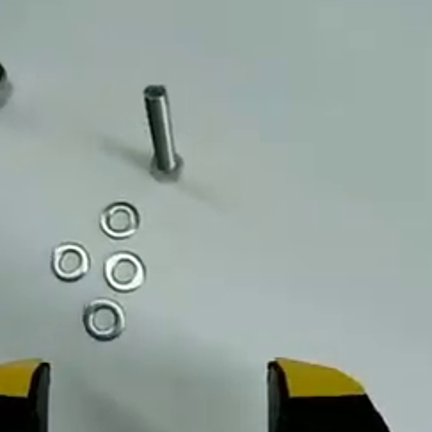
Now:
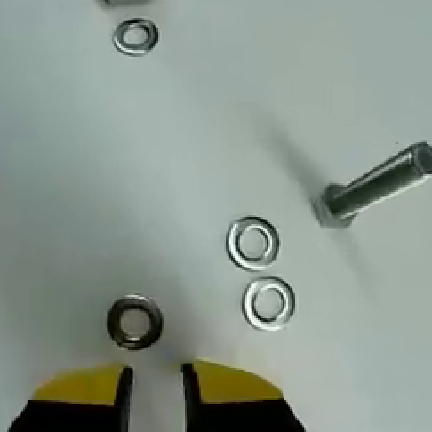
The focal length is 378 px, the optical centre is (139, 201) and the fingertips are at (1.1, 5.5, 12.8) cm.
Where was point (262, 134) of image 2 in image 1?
[99, 143]
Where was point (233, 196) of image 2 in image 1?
[94, 196]
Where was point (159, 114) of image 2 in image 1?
[29, 167]
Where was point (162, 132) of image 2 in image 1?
[35, 177]
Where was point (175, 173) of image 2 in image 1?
[52, 199]
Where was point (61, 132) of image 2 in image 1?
out of view
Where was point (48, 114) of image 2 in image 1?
out of view
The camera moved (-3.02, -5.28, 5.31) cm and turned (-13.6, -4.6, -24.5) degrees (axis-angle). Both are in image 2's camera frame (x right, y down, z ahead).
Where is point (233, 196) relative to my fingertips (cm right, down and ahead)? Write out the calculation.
In image 1: (94, 196)
Lens distortion: small
With the camera's turn undone = (94, 196) rotated by (13.6, 4.6, 24.5) degrees = (148, 95)
Shift in y = 95 - 196 = -101 px
Pixels from centre = 95 - 201 = -106 px
Depth = (focal length · move down - pixels from centre · move ahead) / shift = (378 · (-5.28) - (-106) · 5.31) / (-101) = (-1995.84 - (-562.86)) / (-101) = -1432.98 / (-101) = 14.2 cm
Right of the camera = (x - centre x) · depth / focal length = (233 - 139) · 14.2 / 378 = 3.5 cm
Down from the camera = (y - centre y) · depth / focal length = (196 - 201) · 14.2 / 378 = -0.2 cm
From the fingertips = (right, down, depth) - fingertips = (3.5, -0.2, 14.2) - (1.1, 5.5, 12.8) = (2.4, -5.7, 1.4) cm
Would the fingertips close on that exact spot? no
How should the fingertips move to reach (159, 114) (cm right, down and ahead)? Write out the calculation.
In image 1: (29, 167)
Lens distortion: small
With the camera's turn undone = (29, 167) rotated by (13.6, 4.6, 24.5) degrees = (99, 38)
Shift in y = 38 - 114 = -76 px
Pixels from centre = 38 - 201 = -163 px
Depth = (focal length · move down - pixels from centre · move ahead) / shift = (378 · (-5.28) - (-163) · 5.31) / (-76) = (-1995.84 - (-865.53)) / (-76) = -1130.31 / (-76) = 14.9 cm
Right of the camera = (x - centre x) · depth / focal length = (159 - 139) · 14.9 / 378 = 0.8 cm
Down from the camera = (y - centre y) · depth / focal length = (114 - 201) · 14.9 / 378 = -3.4 cm
From the fingertips = (right, down, depth) - fingertips = (0.8, -3.4, 14.9) - (1.1, 5.5, 12.8) = (-0.3, -8.9, 2.1) cm
Would the fingertips close on that exact spot? no
